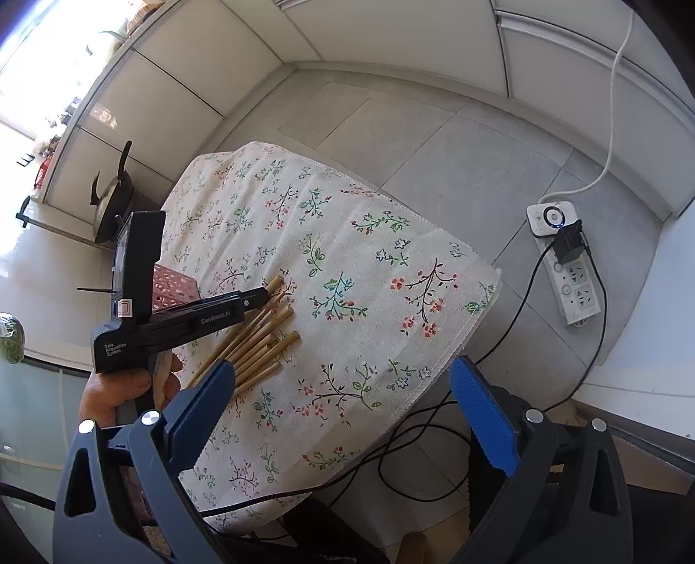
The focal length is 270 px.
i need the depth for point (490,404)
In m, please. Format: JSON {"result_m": 0.072}
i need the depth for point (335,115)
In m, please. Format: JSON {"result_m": 0.742}
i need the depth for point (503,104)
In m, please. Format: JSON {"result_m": 0.435}
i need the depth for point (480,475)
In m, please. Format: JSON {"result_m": 0.306}
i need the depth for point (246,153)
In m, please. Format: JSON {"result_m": 0.406}
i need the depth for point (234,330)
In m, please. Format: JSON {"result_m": 0.286}
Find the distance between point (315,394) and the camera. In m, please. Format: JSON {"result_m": 0.219}
